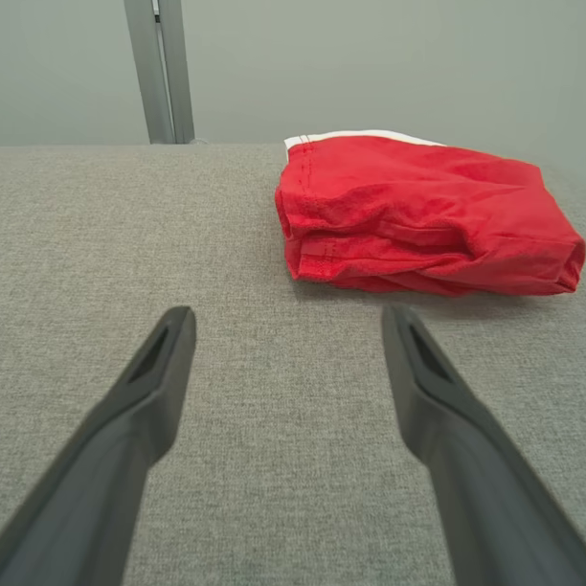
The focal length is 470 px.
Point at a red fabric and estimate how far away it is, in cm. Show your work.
Position in the image: (409, 217)
Opposite edges: (278, 209), (570, 224)
Apparent size = sqrt((570 - 278)^2 + (224 - 209)^2) = 292 px
Physical size: about 14.3 cm
Depth = focal length * physical size / apparent size = 470 * 14.3 / 292 = 23.0 cm
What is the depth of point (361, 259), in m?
0.238
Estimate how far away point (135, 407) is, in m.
0.081
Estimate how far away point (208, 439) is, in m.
0.190
